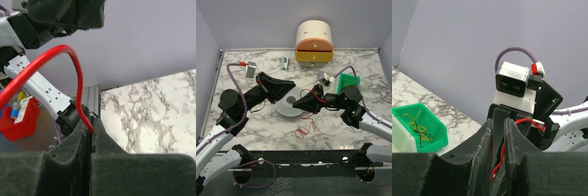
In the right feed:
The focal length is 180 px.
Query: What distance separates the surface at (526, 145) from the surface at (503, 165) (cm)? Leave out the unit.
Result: 13.3
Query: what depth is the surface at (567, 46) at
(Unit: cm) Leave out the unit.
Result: 67.7
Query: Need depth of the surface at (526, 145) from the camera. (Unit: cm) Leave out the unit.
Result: 8.6
